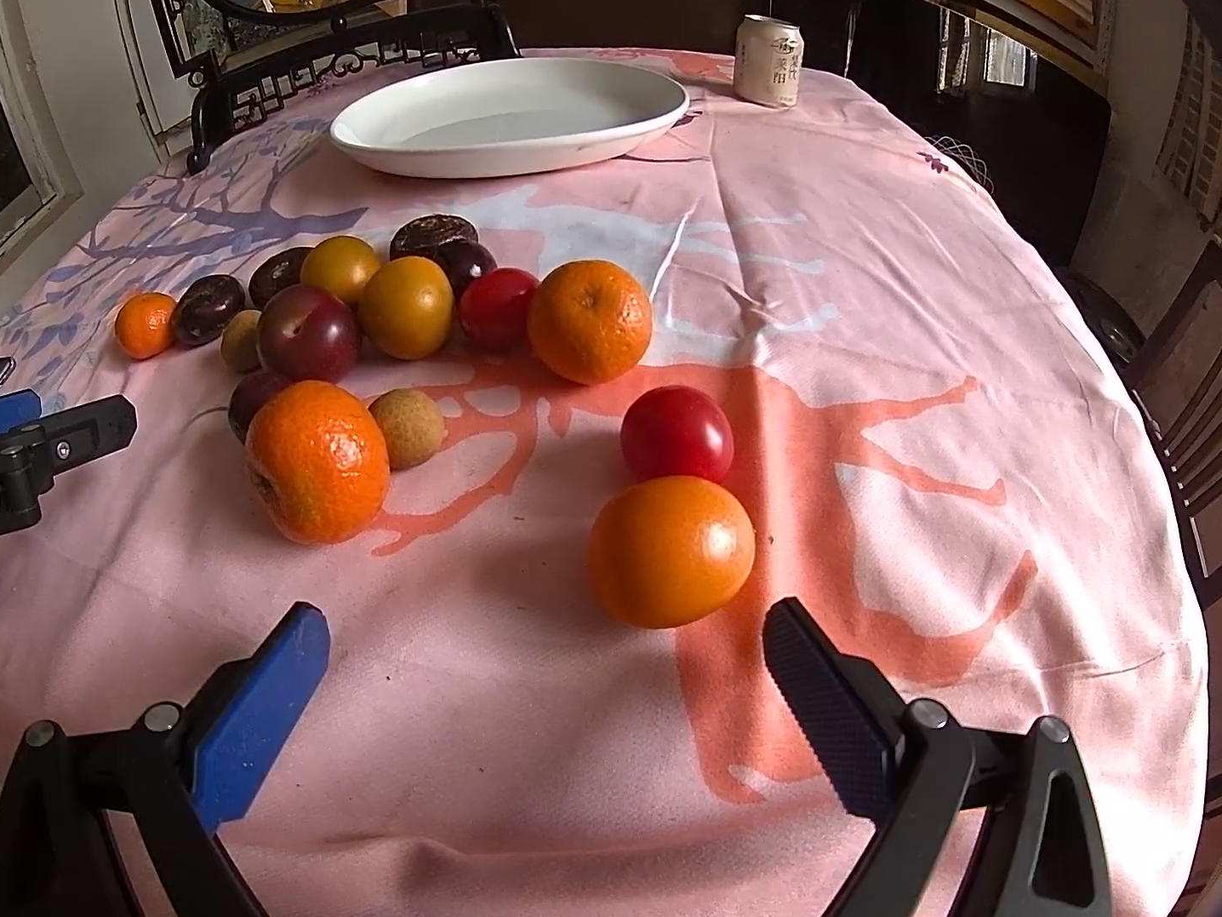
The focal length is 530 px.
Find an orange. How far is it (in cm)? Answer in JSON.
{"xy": [670, 552], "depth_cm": 10.8}
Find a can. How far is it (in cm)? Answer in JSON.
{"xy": [768, 60], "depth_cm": 34.4}
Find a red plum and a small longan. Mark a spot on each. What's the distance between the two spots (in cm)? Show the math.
Red plum: at (676, 434), depth ≈ 13.3 cm
Small longan: at (408, 428), depth ≈ 14.9 cm
Gap in the image plane ≈ 7.4 cm
Depth gap = 14.9 − 13.3 = 1.6 cm
Straight-line distance = √(gap in the image plane² + depth gap²) = √(7.4² + 1.6²) = 7.6 cm
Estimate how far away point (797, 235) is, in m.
0.23
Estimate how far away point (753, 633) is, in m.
0.12
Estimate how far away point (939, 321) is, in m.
0.19
